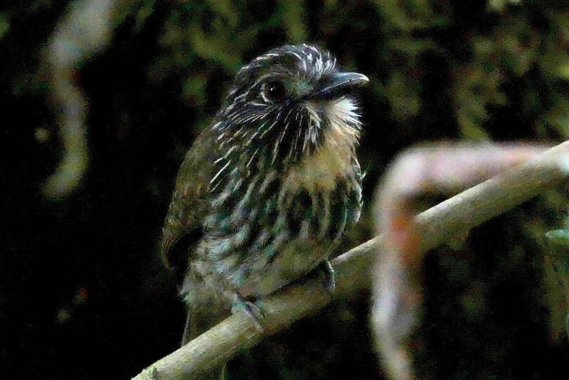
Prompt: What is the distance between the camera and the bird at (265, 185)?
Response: 0.401m

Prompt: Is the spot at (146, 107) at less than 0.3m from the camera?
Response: No

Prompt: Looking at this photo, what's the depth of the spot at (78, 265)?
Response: 0.490m

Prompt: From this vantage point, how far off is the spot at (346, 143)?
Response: 0.402m

